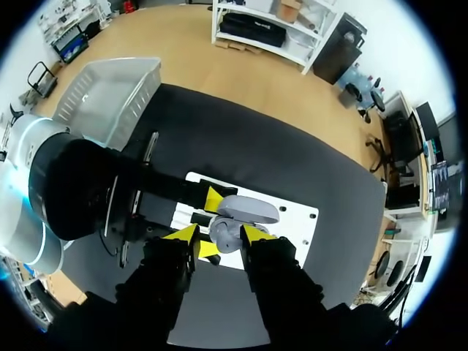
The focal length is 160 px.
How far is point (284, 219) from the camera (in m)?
0.29
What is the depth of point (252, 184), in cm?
30.6
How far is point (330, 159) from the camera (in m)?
0.34
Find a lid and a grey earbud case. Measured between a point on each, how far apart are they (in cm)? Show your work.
Lid: pixel (248, 210), depth: about 10.6 cm
Grey earbud case: pixel (227, 232), depth: about 11.2 cm
Difference in the image plane: about 2.4 cm
Depth difference = 11.2 - 10.6 = 0.6 cm
Straight-line distance = sqrt(difference in the image plane^2 + depth difference^2) = sqrt(2.4^2 + 0.6^2) = 2.5 cm
